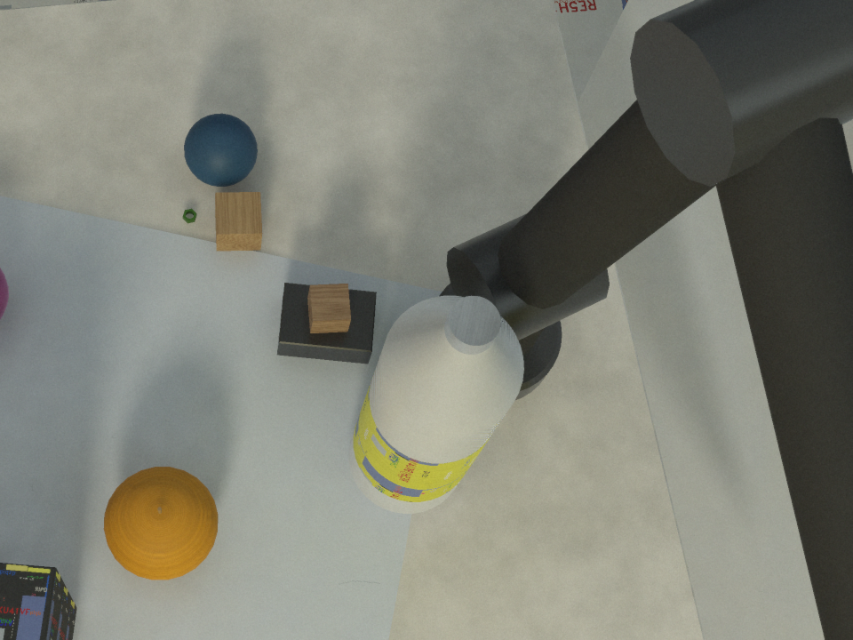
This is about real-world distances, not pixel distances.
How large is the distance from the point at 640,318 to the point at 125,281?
1.853 feet

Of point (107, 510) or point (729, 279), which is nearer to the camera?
point (107, 510)

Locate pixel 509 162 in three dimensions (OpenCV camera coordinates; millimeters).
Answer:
(68, -129, 1242)

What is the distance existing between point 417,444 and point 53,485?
30.6cm

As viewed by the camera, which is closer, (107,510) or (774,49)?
(774,49)

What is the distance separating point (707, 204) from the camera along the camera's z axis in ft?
4.26

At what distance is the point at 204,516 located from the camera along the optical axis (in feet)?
3.44

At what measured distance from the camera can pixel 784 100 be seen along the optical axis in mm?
638

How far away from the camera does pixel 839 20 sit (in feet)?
2.11

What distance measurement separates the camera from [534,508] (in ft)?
3.77

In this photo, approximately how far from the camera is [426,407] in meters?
0.90

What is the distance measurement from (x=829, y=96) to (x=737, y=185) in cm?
5.4

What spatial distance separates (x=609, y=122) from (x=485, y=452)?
49.4 centimetres

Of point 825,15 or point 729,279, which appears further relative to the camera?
point 729,279

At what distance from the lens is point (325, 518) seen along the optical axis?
1.12 meters

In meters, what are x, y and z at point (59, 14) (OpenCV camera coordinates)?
(-0.298, -0.247, 1.230)

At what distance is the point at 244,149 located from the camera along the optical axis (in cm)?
116.0
